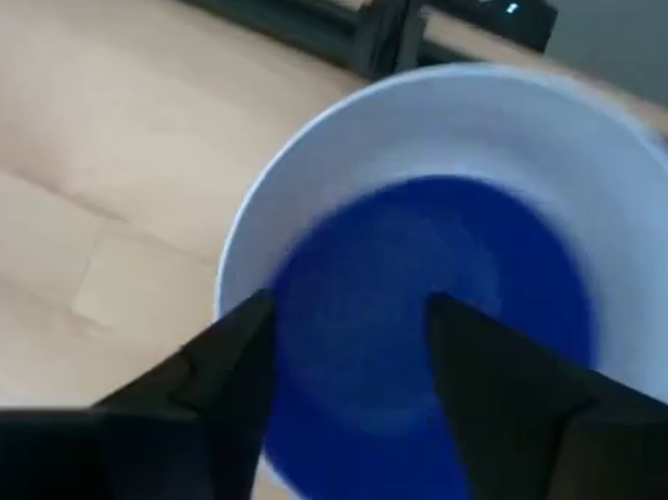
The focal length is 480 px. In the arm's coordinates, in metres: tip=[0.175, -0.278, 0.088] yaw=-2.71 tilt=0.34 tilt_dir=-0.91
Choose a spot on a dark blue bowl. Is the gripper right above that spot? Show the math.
Dark blue bowl: at (476, 241)
Spot straight below the gripper: (355, 273)
Gap right in the picture ≈ 0.048 m
Gap up in the picture ≈ 0.014 m
Picture right, in the arm's axes = (cos(yaw), sin(yaw)) = (cos(-2.71), sin(-2.71)) = (-0.908, -0.418)
Picture up, in the arm's axes = (-sin(yaw), cos(yaw)) = (0.418, -0.908)
Move = gap right × picture right + gap up × picture up = 0.048 × (-0.908, -0.418) + 0.014 × (0.418, -0.908) = (-0.038, -0.033) m
Goal = tip + move = (0.175, -0.278) + (-0.038, -0.033) = (0.137, -0.311) m
Distance to move = √((-0.038)² + (-0.033)²) = 0.050 m
Lined up (within 0.02 m)? 0.050 ≥ 0.02, so no
